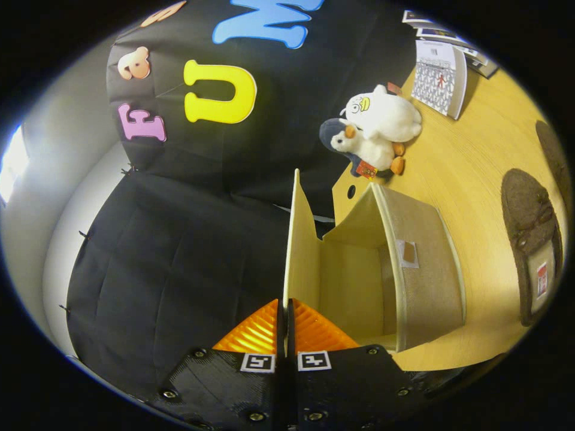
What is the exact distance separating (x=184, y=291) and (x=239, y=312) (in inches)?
10.05

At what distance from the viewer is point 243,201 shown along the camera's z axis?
3.339ft

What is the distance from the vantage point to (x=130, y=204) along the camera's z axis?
80.2cm

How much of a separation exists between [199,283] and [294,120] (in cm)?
83.5

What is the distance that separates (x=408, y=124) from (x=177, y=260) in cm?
98.6

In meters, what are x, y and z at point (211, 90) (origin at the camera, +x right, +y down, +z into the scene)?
(-0.269, -0.520, 0.531)

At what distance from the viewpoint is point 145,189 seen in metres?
0.874

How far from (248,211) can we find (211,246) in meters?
0.286

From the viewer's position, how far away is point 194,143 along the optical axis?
77.2 cm

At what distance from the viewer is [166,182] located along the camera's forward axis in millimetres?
936

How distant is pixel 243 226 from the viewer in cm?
94.3

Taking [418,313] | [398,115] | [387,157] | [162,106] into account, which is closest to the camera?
[418,313]

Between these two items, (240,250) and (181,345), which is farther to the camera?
(240,250)

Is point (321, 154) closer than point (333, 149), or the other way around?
point (333, 149)

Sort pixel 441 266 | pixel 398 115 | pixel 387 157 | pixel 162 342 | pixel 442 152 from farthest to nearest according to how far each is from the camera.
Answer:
pixel 162 342, pixel 387 157, pixel 398 115, pixel 442 152, pixel 441 266

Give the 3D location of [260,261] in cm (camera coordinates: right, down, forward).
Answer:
(-12.2, 24.4, 87.2)

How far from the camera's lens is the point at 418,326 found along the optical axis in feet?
0.446

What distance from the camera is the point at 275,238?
0.954m

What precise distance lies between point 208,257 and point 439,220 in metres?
0.845

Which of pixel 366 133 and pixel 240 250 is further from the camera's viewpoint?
pixel 240 250

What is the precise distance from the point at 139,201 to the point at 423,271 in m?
1.153

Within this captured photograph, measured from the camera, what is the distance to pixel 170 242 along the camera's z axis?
78.3 cm

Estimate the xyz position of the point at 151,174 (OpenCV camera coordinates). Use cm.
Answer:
(-79.7, -28.8, 94.0)
